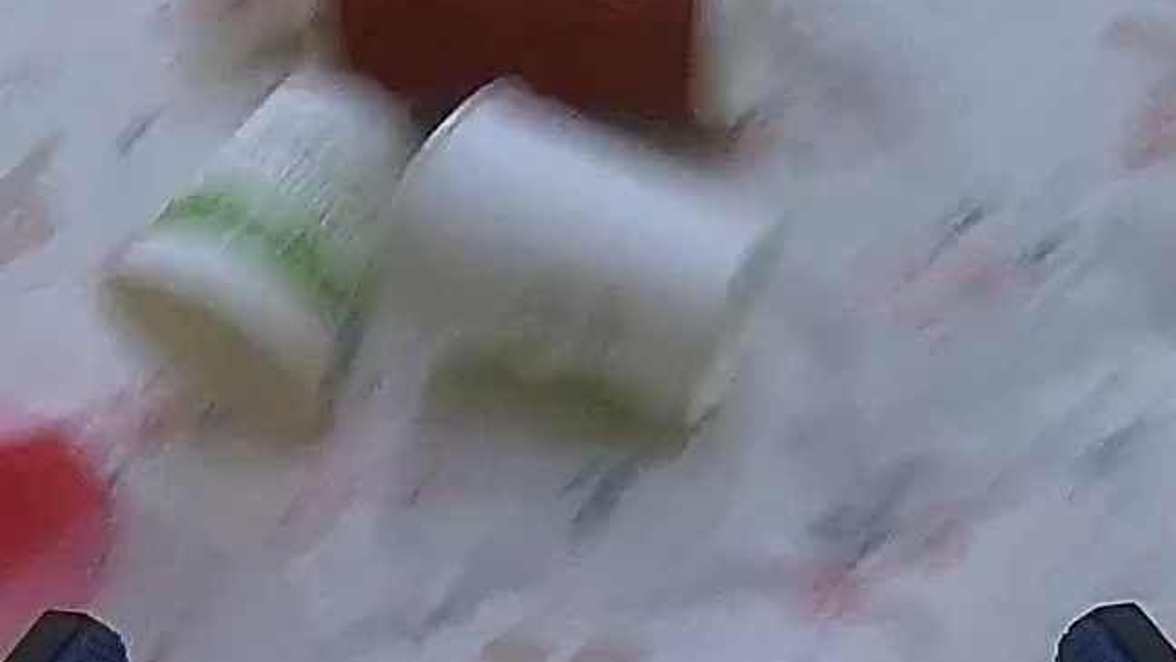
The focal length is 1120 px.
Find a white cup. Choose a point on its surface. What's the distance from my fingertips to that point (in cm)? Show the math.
Where the fingertips would meet: at (602, 606), depth ~ 12.9 cm
White cup: at (552, 251), depth ~ 25.7 cm
Forward = object depth - fingertip depth = 25.7 - 12.9 = 12.8 cm
Right of the fingertips ~ -1.0 cm
Down from the fingertips ~ -4.7 cm
Total distance = sqrt(forward**2 + right**2 + down**2) = sqrt(12.8**2 + (-1.0)**2 + (-4.7)**2) = 13.7 cm
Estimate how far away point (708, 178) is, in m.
0.324
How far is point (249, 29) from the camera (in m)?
0.401
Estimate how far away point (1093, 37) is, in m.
0.309
